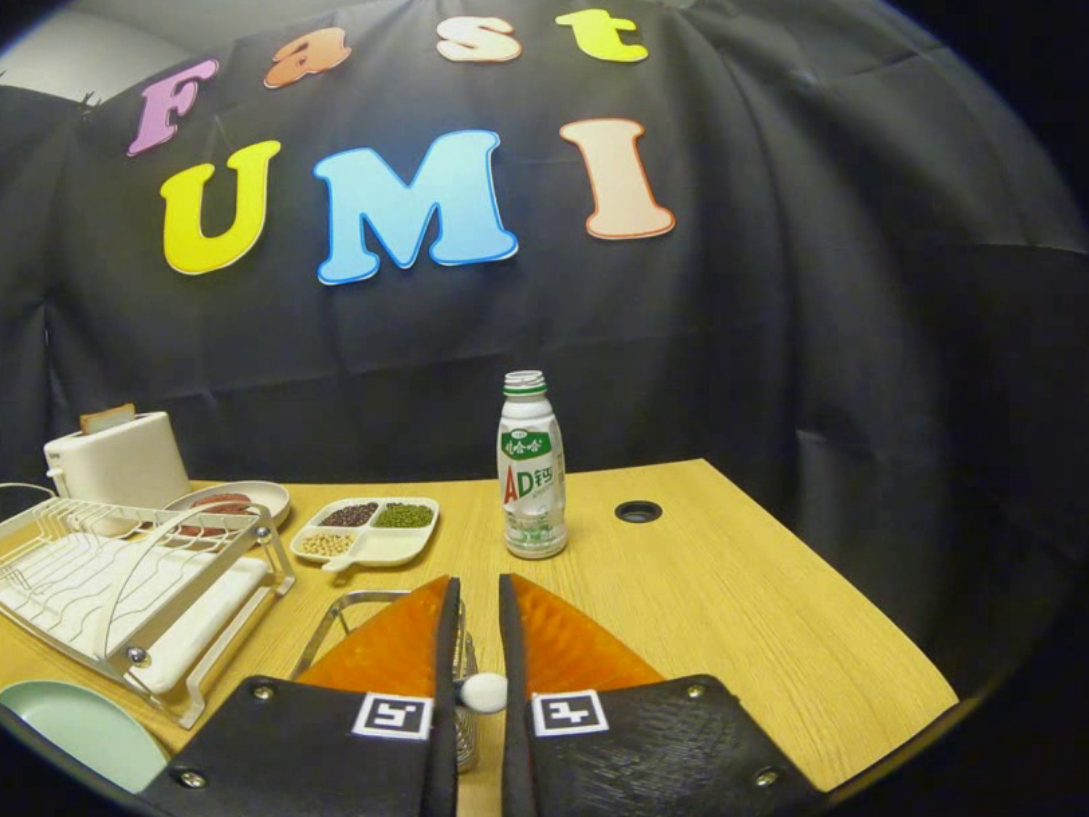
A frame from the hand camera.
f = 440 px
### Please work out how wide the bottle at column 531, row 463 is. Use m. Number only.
0.060

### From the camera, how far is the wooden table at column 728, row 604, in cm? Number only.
27.5

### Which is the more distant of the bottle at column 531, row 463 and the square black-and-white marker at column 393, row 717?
bottle

